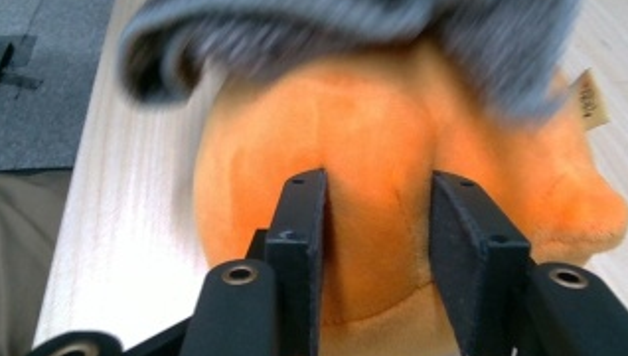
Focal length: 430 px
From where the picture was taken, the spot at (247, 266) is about 7 centimeters away.
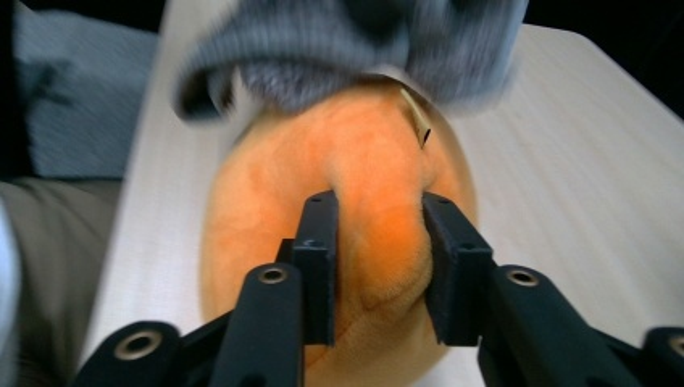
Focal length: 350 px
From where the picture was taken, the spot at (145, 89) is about 121 centimeters away.
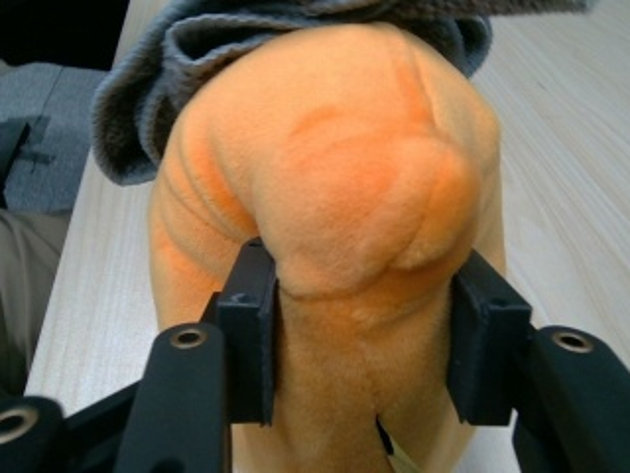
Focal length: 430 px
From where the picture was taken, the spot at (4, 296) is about 28 centimeters away.
